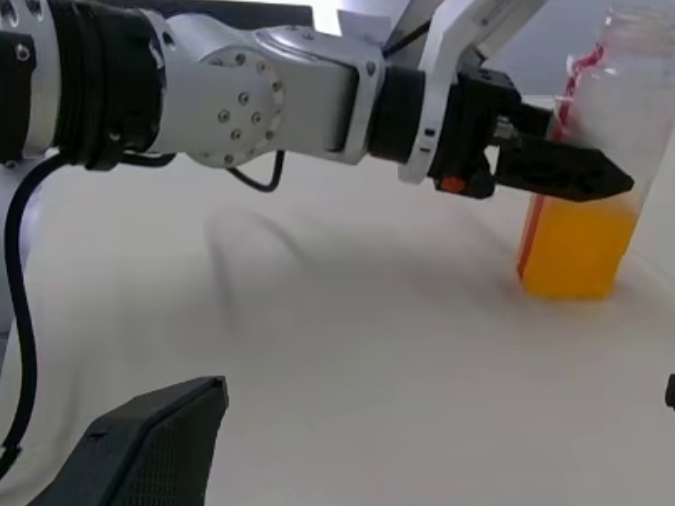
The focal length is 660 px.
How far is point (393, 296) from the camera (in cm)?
38.6
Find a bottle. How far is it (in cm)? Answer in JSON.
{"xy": [619, 106], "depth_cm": 32.4}
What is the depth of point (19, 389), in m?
0.293
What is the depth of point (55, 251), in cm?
39.7
